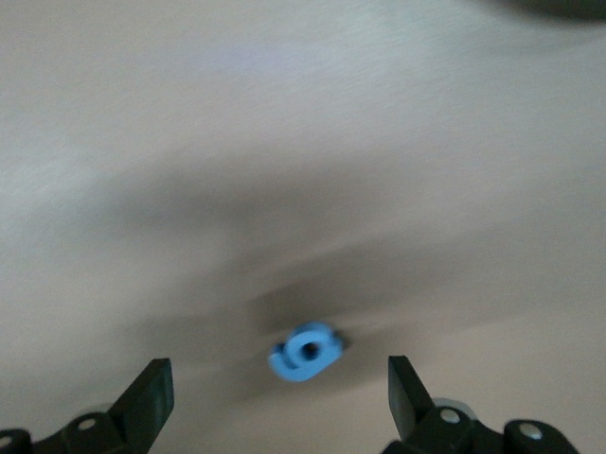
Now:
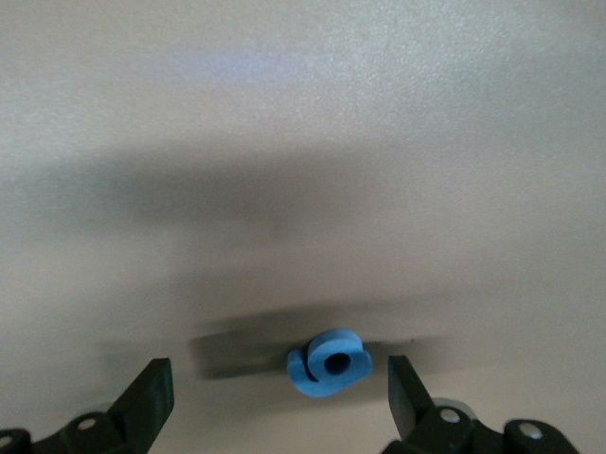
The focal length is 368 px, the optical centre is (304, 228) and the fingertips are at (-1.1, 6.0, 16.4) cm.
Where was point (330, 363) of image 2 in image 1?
[306, 351]
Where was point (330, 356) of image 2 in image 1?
[306, 345]
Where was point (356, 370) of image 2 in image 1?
[328, 355]
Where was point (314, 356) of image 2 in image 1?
[290, 347]
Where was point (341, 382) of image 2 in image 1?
[316, 367]
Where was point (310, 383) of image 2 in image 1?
[288, 370]
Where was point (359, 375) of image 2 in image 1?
[331, 360]
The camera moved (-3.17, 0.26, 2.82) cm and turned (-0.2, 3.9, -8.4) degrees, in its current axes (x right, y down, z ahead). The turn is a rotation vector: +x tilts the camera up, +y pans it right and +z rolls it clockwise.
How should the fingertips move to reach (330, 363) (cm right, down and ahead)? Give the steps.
Match in image 1: (306, 351)
Lens distortion: small
With the camera's turn undone = (306, 351) rotated by (0.2, -3.9, 8.4) degrees = (263, 347)
Shift in x = 263 - 330 = -67 px
Pixels from centre = 263 - 304 = -41 px
Depth = (focal length · move right - pixels from centre · move ahead) / shift = (368 · (-3.17) - (-41) · 2.82) / (-67) = (-1166.56 - (-115.62)) / (-67) = -1050.94 / (-67) = 15.7 cm
Right of the camera = (x - centre x) · depth / focal length = (330 - 304) · 15.7 / 368 = 1.1 cm
Down from the camera = (y - centre y) · depth / focal length = (363 - 228) · 15.7 / 368 = 5.8 cm
Offset = (right, down, depth) - fingertips = (1.1, 5.8, 15.7) - (-1.1, 6.0, 16.4) = (2.2, -0.2, -0.7) cm
Between the fingers? maybe
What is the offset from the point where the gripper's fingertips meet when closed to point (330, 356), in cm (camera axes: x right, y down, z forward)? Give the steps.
Match in image 1: (306, 345)
Lens distortion: small
With the camera's turn undone = (306, 345) rotated by (0.2, -3.9, 8.4) degrees = (264, 341)
Shift in x = 264 - 330 = -66 px
Pixels from centre = 264 - 304 = -40 px
Depth = (focal length · move right - pixels from centre · move ahead) / shift = (368 · (-3.17) - (-40) · 2.82) / (-66) = (-1166.56 - (-112.8)) / (-66) = -1053.76 / (-66) = 16.0 cm
Right of the camera = (x - centre x) · depth / focal length = (330 - 304) · 16.0 / 368 = 1.1 cm
Down from the camera = (y - centre y) · depth / focal length = (356 - 228) · 16.0 / 368 = 5.6 cm
Offset = (right, down, depth) - fingertips = (1.1, 5.6, 16.0) - (-1.1, 6.0, 16.4) = (2.2, -0.4, -0.4) cm
Between the fingers? maybe
